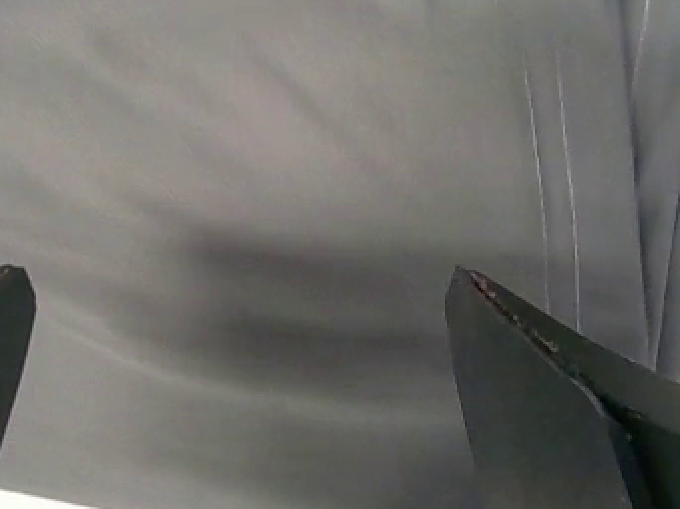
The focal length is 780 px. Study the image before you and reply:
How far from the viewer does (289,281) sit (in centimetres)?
20.0

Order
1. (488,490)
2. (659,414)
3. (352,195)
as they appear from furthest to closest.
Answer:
1. (352,195)
2. (488,490)
3. (659,414)

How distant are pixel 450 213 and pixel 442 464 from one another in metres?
0.07

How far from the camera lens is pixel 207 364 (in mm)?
216

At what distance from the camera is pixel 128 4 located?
183 millimetres

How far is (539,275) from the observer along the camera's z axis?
0.606ft

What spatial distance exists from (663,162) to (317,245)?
8.0cm

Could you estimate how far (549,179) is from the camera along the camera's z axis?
0.578ft

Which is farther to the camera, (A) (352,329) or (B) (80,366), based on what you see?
(B) (80,366)

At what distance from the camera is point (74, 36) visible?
7.44 inches

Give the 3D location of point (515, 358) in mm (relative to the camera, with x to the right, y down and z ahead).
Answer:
(25, 15, 115)

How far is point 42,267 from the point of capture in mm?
217

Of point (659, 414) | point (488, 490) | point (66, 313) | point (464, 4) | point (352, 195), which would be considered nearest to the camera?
point (659, 414)

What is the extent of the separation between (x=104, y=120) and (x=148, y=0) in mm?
34

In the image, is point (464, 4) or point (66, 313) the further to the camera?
point (66, 313)

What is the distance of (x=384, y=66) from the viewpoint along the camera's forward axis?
175 millimetres

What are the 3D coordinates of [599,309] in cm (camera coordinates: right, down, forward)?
(5.9, 1.2, 18.4)

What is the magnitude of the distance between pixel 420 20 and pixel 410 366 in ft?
0.28

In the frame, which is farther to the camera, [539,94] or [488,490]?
[539,94]

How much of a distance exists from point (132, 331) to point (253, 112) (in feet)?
0.24

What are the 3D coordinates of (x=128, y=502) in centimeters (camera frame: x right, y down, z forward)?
(-6.6, 7.7, 24.2)

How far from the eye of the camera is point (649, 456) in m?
0.08

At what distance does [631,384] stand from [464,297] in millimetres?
53
